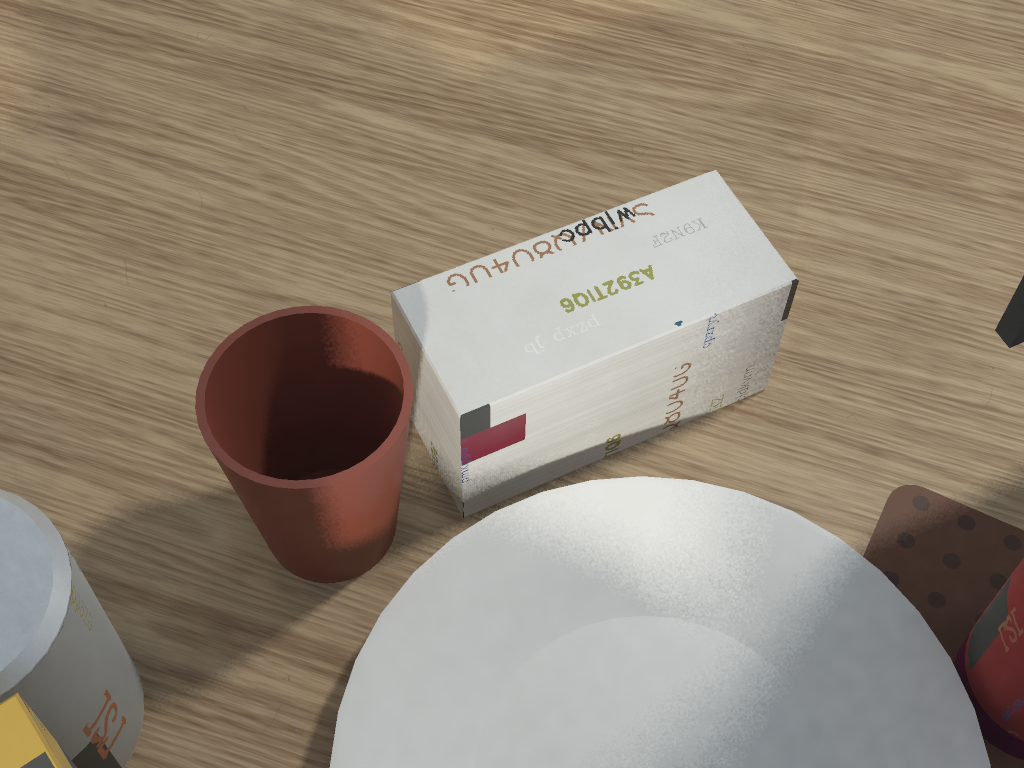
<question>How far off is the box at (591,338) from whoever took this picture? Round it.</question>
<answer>~49 centimetres.</answer>
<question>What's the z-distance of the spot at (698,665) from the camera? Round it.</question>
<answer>~50 centimetres.</answer>
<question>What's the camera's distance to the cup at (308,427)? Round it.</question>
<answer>~52 centimetres.</answer>
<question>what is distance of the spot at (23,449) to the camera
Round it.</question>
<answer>~55 centimetres.</answer>
